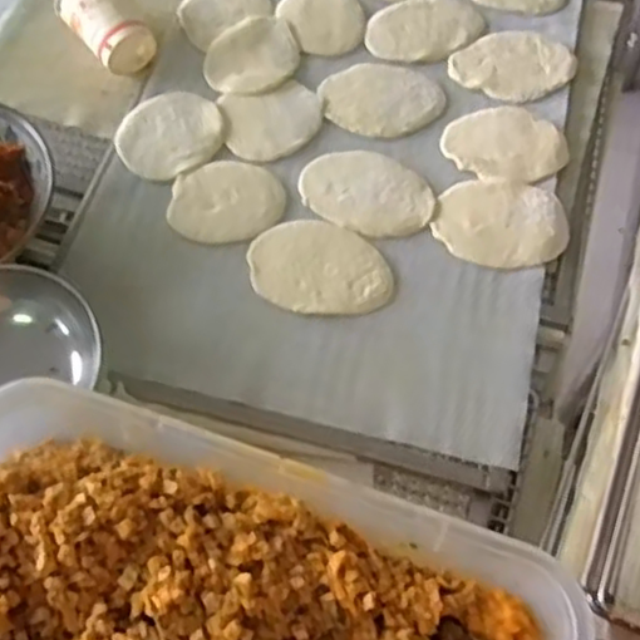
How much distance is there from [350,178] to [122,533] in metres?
0.393

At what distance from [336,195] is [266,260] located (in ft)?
0.293

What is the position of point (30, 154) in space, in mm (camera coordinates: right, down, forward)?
(-245, -140, 719)

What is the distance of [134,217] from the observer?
2.441ft

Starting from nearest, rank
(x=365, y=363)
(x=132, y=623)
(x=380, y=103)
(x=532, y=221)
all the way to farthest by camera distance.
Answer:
(x=132, y=623), (x=365, y=363), (x=532, y=221), (x=380, y=103)

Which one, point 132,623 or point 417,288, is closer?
point 132,623

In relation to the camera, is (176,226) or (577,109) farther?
(577,109)

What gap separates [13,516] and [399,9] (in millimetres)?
630

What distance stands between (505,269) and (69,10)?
47.8 centimetres

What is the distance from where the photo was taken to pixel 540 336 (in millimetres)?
713

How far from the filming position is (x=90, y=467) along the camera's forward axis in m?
0.544

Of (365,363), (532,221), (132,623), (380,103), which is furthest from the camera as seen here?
(380,103)

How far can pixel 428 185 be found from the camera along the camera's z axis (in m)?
0.777

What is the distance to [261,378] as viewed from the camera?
683mm

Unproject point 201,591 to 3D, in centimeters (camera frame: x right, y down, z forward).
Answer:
(-6.8, 15.5, 49.3)

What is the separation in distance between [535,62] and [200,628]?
62.6 centimetres

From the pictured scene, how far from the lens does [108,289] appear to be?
27.93 inches

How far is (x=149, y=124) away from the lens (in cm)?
79.1

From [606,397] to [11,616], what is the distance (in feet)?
1.515

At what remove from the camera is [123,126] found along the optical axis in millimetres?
793

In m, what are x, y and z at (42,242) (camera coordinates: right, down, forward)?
(-0.242, -0.067, 0.740)

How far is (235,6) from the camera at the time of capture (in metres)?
0.878
